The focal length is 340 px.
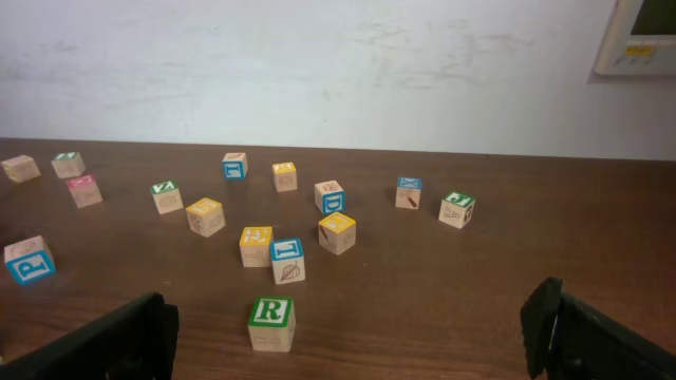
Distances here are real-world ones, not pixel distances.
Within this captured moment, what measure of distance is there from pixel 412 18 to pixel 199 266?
0.453 m

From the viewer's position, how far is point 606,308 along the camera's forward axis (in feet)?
1.011

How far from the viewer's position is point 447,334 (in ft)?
0.939

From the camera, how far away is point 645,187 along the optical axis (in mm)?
503

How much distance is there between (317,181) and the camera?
20.61 inches

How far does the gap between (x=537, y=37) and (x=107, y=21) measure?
26.83 inches

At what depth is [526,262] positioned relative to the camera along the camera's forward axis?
0.362 m

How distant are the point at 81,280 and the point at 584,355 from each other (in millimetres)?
415

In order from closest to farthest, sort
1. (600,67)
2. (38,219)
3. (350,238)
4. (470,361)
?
(470,361), (350,238), (38,219), (600,67)

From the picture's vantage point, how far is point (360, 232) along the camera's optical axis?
410mm

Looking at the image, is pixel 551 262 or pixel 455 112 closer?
pixel 551 262

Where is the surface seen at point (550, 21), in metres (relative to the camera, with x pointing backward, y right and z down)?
(-0.495, 0.315, -0.245)

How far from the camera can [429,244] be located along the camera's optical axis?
38.9cm

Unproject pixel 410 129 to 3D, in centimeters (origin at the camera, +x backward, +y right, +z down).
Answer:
(-60.2, 13.2, -10.5)

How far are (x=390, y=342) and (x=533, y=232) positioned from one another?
244 mm

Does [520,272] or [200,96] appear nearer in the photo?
[520,272]

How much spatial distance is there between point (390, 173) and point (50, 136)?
26.82 inches

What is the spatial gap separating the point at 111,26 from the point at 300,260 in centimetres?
53.4

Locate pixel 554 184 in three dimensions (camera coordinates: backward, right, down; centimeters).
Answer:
(-51.4, 33.1, -0.8)

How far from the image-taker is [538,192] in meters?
0.492

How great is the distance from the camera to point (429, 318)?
11.83 inches

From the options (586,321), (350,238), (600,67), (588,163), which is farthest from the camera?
(588,163)

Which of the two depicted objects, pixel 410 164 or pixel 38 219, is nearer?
pixel 38 219
